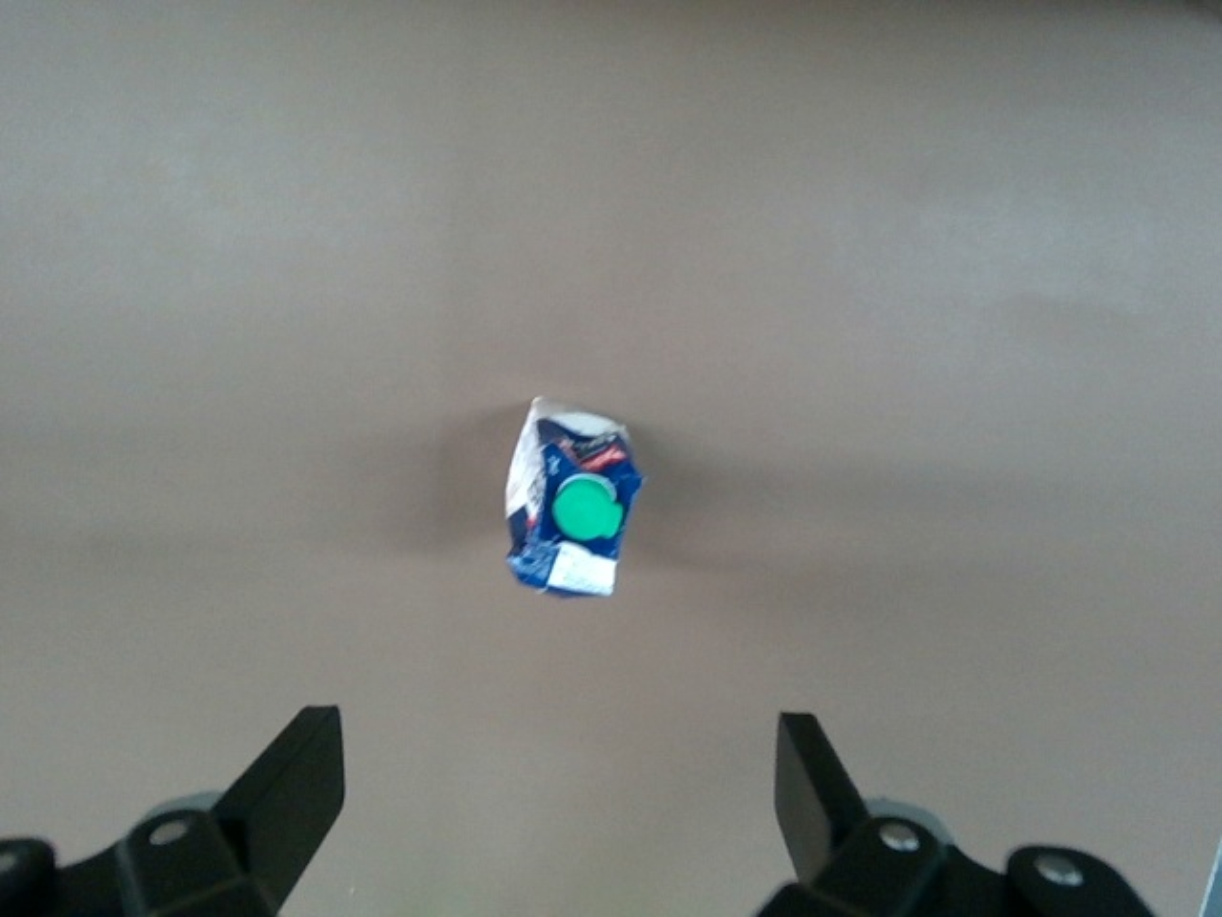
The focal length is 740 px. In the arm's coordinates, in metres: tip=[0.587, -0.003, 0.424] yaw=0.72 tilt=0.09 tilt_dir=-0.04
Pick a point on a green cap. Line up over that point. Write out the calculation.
Green cap: pixel (587, 514)
Where the gripper would land: (563, 497)
Offset right in the picture ~ 0.013 m
Offset up in the picture ~ -0.010 m
Picture right, in the arm's axes = (cos(yaw), sin(yaw)) = (cos(0.72), sin(0.72)) = (0.752, 0.659)
Picture up, in the arm's axes = (-sin(yaw), cos(yaw)) = (-0.659, 0.752)
Move = offset right * picture right + offset up * picture up = 0.013 * (0.752, 0.659) + (-0.010) * (-0.659, 0.752) = (0.016, 0.001) m
Goal = tip + move = (0.587, -0.003) + (0.016, 0.001) = (0.603, -0.002) m
Distance to move = sqrt(0.016**2 + 0.001**2) = 0.016 m
Lined up already (within 0.02 m)? 0.016 < 0.02, so yes
